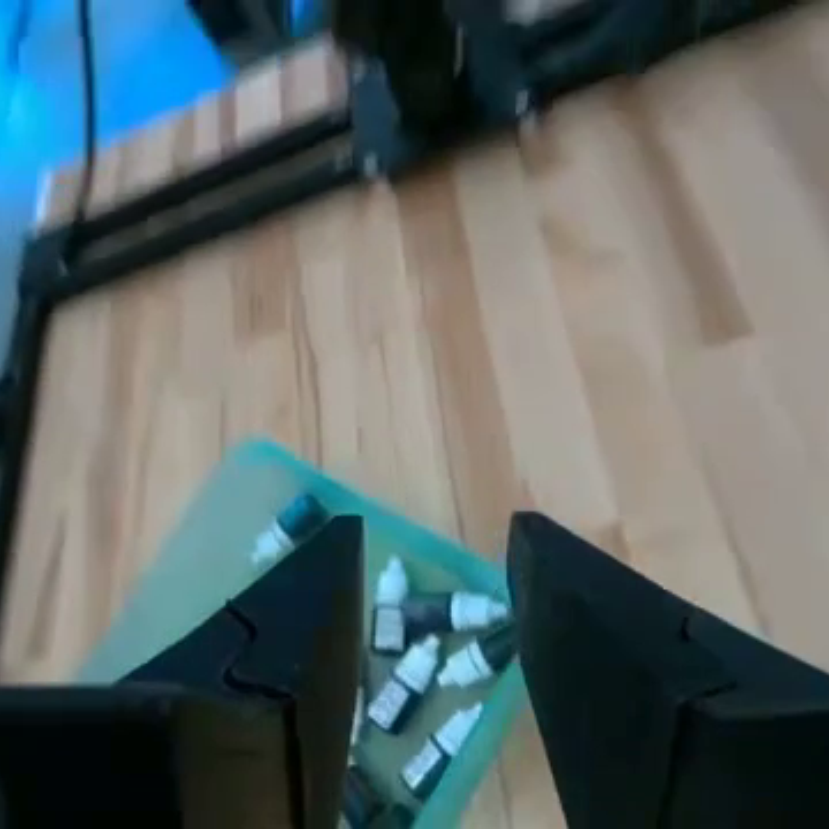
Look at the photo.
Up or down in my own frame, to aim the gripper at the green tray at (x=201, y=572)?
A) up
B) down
B
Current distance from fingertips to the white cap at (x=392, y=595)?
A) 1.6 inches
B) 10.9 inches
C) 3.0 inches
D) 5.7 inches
B
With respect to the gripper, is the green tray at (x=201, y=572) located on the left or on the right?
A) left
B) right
A
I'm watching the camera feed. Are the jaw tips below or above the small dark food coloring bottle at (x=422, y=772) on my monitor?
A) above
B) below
A
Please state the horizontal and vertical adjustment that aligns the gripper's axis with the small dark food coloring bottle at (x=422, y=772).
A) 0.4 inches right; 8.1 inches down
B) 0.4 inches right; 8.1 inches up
A
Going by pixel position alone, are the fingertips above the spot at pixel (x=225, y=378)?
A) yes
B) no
B
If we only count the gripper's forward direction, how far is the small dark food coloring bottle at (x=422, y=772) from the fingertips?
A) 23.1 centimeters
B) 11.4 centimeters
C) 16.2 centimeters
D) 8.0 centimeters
C
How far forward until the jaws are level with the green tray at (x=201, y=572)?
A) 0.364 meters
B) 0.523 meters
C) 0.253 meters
C
